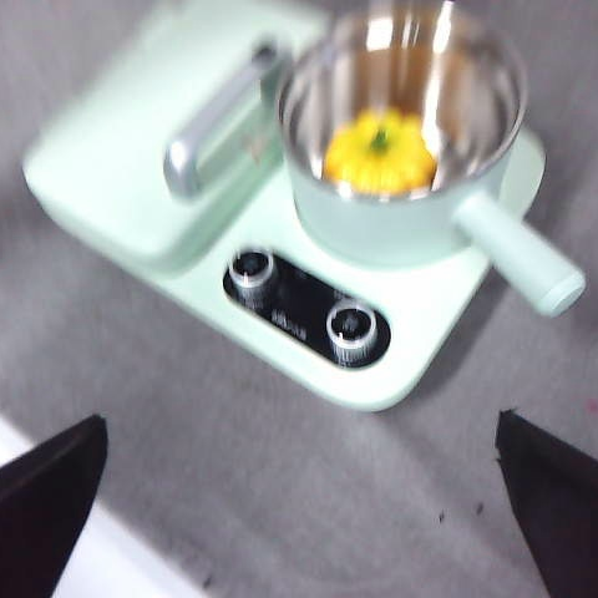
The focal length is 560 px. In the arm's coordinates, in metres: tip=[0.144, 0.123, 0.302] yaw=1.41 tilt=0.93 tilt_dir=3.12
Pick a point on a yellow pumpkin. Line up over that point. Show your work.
Yellow pumpkin: at (379, 150)
Where the gripper would land: (380, 571)
Gap right in the picture: about 0.023 m
Gap up in the picture: about 0.247 m
Picture right, in the arm's axes = (cos(yaw), sin(yaw)) = (cos(1.41), sin(1.41)) = (0.160, 0.987)
Picture up, in the arm's axes = (-sin(yaw), cos(yaw)) = (-0.987, 0.160)
Move = gap right * picture right + gap up * picture up = 0.023 * (0.160, 0.987) + 0.247 * (-0.987, 0.160) = (-0.240, 0.062) m
Goal = tip + move = (0.144, 0.123) + (-0.240, 0.062) = (-0.096, 0.185) m
Length of the move = sqrt((-0.240)^2 + 0.062^2) = 0.248 m
Lined up before the move (within 0.02 m)? 0.248 >= 0.02, so no
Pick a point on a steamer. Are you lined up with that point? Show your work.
Steamer: at (391, 224)
Where the gripper would land: (380, 571)
Gap right in the picture: about 0.026 m
Gap up in the picture: about 0.181 m
Picture right, in the arm's axes = (cos(yaw), sin(yaw)) = (cos(1.41), sin(1.41)) = (0.160, 0.987)
Picture up, in the arm's axes = (-sin(yaw), cos(yaw)) = (-0.987, 0.160)
Move = gap right * picture right + gap up * picture up = 0.026 * (0.160, 0.987) + 0.181 * (-0.987, 0.160) = (-0.174, 0.055) m
Goal = tip + move = (0.144, 0.123) + (-0.174, 0.055) = (-0.030, 0.178) m
Length of the move = sqrt((-0.174)^2 + 0.055^2) = 0.182 m
Lined up (within 0.02 m)? 0.182 >= 0.02, so no
